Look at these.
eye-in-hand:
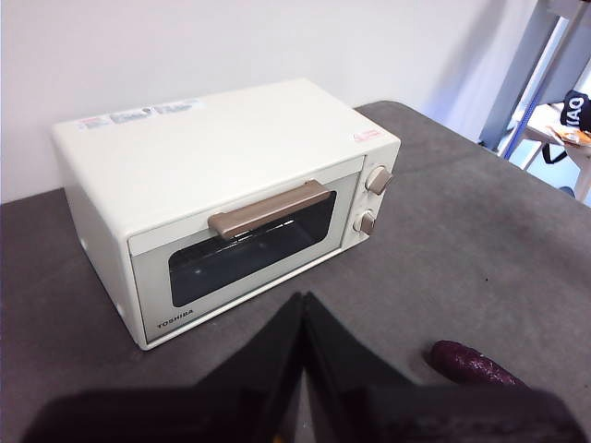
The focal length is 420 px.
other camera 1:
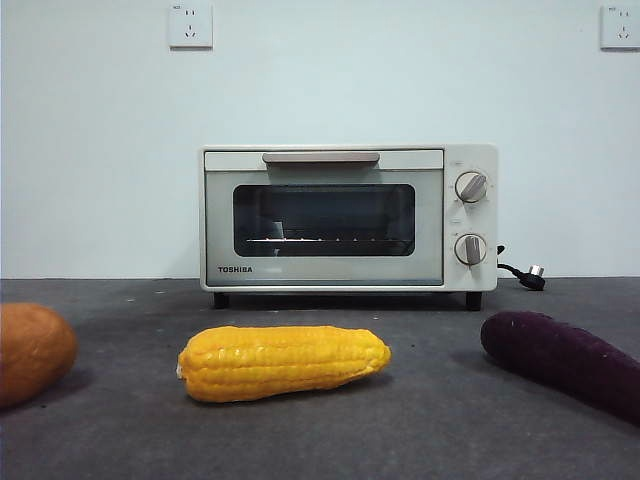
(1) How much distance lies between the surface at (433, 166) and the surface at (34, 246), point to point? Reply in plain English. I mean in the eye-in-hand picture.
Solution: The Euclidean distance from the surface at (433, 166) to the surface at (34, 246) measures 0.740 meters.
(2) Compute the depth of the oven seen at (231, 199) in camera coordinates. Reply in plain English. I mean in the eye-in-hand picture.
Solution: Looking through the camera, the oven seen at (231, 199) is about 0.406 meters away.
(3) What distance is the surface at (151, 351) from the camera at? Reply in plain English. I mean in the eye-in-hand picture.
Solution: The range from the camera to the surface at (151, 351) is 0.498 meters.
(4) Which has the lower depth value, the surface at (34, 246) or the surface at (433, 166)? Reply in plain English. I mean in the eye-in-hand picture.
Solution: Between the surface at (34, 246) and the surface at (433, 166), the one closer to the camera is the surface at (34, 246).
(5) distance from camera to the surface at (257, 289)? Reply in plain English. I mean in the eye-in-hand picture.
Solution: Relative to the camera, the surface at (257, 289) sits at a depth of 0.543 meters.
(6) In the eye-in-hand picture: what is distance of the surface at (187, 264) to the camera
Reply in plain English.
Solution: The surface at (187, 264) is at a depth of 0.426 meters.
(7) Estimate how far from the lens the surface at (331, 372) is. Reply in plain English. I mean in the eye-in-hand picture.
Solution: The photo places the surface at (331, 372) at a depth of 0.083 meters.
